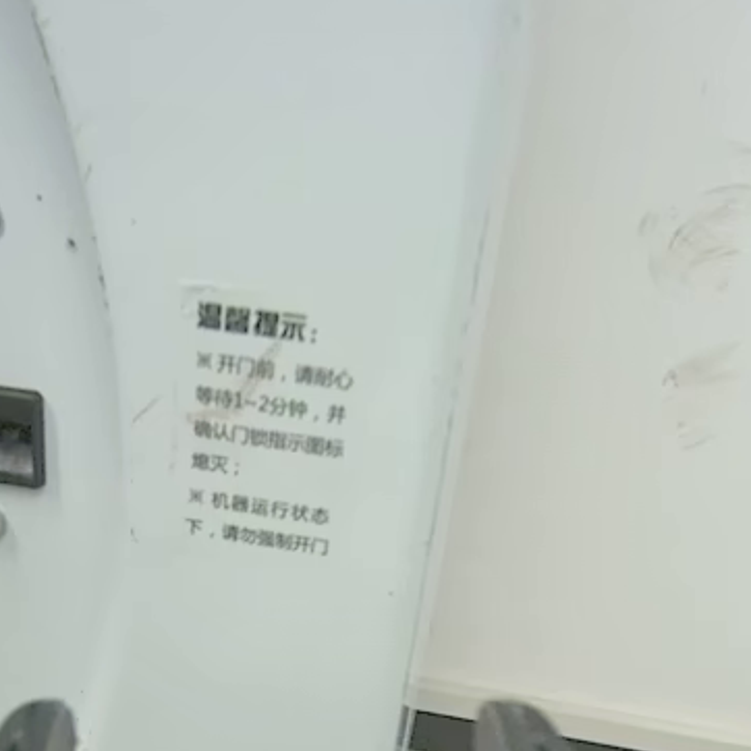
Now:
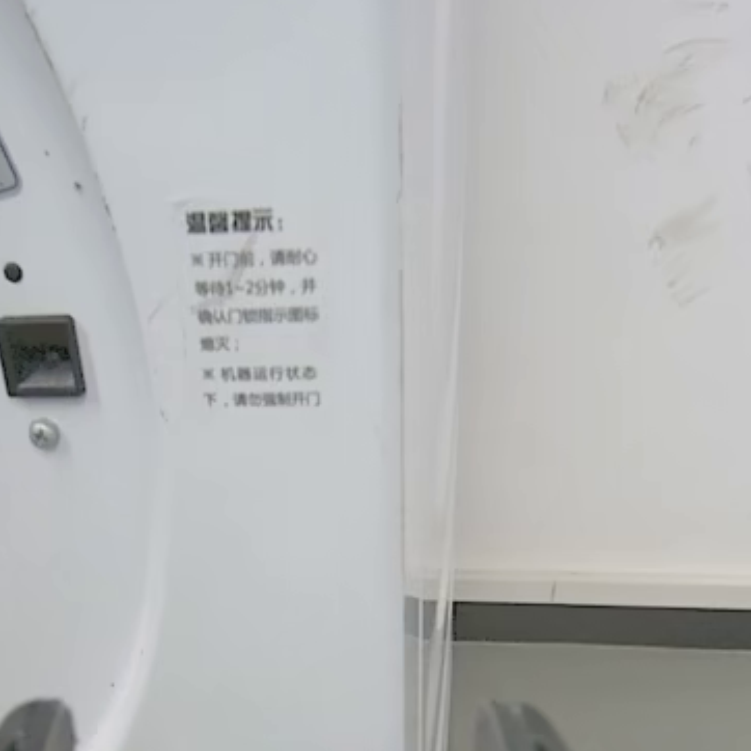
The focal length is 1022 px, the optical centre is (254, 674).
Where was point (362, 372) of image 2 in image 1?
[384, 526]
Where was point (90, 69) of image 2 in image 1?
[105, 107]
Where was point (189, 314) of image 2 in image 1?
[184, 422]
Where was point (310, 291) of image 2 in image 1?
[336, 421]
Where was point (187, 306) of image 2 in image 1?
[183, 412]
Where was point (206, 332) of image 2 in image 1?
[201, 447]
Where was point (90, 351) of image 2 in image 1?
[56, 439]
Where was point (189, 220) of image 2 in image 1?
[202, 312]
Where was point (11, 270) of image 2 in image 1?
out of view
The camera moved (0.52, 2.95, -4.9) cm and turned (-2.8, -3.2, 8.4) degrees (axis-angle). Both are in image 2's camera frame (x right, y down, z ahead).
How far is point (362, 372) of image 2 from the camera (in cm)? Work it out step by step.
Same point in image 1: (384, 526)
Lens distortion: small
Corrected for the turn = (384, 526) rotated by (2.8, 3.2, -8.4) degrees = (416, 451)
Disparity in y = 451 - 372 = 79 px
Pixels from centre = 451 - 674 = -223 px
Depth = (focal length · move down - pixels from centre · move ahead) / disparity = (1022 · 2.95 - (-223) · (-4.9)) / 79 = (3014.9 - 1092.7) / 79 = 1922.2 / 79 = 24.3 cm
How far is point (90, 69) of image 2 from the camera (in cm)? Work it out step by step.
Same point in image 1: (105, 107)
Lens distortion: small
Corrected for the turn = (105, 107) rotated by (2.8, 3.2, -8.4) degrees = (73, 70)
Disparity in x = 73 - 90 = -17 px
Pixels from centre = 73 - 254 = -181 px
Depth = (focal length · move right - pixels from centre · move ahead) / disparity = (1022 · 0.52 - (-181) · (-4.9)) / (-17) = (531.44 - 886.9) / (-17) = -355.46 / (-17) = 20.9 cm
